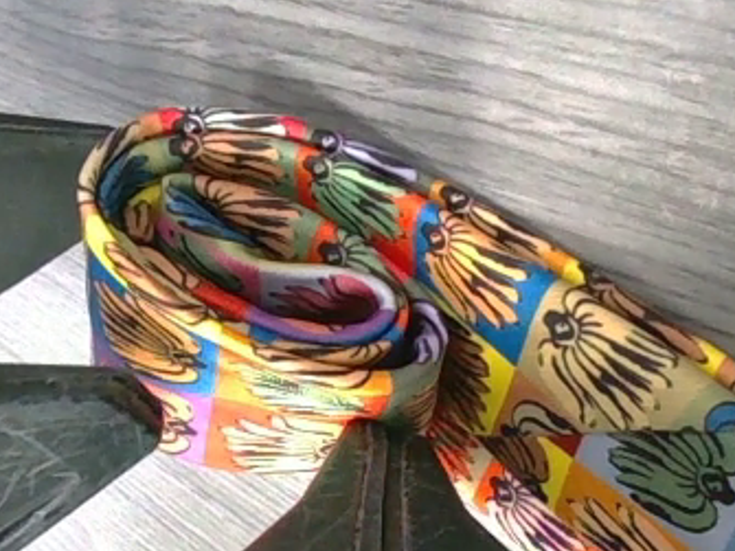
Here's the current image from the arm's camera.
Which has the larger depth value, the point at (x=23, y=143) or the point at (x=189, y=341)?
The point at (x=23, y=143)
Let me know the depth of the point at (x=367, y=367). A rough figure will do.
13 centimeters
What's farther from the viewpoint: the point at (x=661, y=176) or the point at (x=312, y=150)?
The point at (x=312, y=150)
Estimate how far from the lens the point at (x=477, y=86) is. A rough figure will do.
12 centimeters
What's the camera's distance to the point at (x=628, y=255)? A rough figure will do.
12 centimeters
